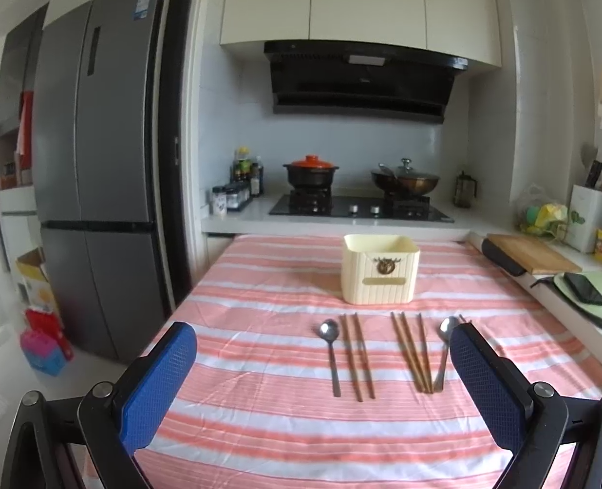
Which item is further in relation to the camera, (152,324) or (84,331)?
(84,331)

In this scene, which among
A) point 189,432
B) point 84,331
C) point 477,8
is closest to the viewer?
point 189,432

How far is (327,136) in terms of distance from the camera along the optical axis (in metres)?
1.52

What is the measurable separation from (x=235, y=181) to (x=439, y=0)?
130.4cm

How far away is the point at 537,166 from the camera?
0.98 m

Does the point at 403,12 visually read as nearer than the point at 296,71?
Yes

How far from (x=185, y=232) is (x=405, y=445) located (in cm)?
98.1

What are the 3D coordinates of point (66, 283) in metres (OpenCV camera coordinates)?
(-1.253, 0.212, 1.232)

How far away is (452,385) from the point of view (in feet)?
1.29

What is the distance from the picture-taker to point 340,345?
517mm

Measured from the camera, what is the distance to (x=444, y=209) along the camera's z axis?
1353 mm

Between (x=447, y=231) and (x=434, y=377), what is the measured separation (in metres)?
0.75

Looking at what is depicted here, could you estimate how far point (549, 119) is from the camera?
2.931ft

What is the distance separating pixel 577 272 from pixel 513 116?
755 mm

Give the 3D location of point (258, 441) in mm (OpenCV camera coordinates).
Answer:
(-58, 247, 317)

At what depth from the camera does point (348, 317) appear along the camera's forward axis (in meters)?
0.60

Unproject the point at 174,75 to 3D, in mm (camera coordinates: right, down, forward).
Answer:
(-451, -583, 863)

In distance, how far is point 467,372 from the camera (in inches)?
3.44

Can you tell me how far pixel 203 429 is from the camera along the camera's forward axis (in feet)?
1.07

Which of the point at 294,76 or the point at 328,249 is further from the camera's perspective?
the point at 294,76

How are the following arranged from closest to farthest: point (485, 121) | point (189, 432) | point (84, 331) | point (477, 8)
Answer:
1. point (189, 432)
2. point (477, 8)
3. point (485, 121)
4. point (84, 331)

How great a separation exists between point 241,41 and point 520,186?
134.9 centimetres

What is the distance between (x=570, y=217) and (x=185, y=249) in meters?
1.52
